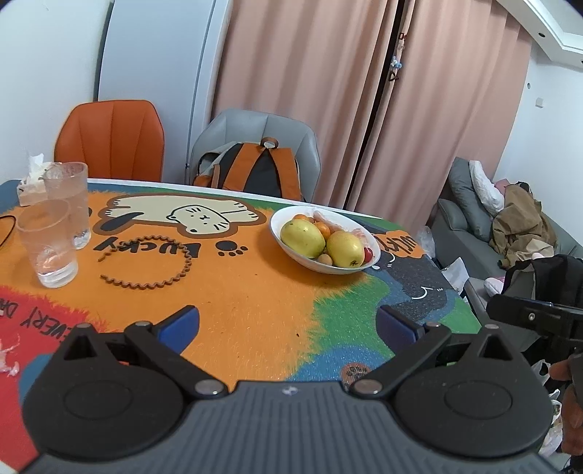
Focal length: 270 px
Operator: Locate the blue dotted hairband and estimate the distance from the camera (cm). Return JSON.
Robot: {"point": null, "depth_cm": null}
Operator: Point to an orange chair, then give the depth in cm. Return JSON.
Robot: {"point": [110, 138], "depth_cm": 89.2}
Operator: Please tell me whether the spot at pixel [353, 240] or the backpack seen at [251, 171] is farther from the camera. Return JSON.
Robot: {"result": "backpack seen at [251, 171]"}
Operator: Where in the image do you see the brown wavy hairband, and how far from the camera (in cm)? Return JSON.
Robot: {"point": [145, 269], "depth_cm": 35.3}
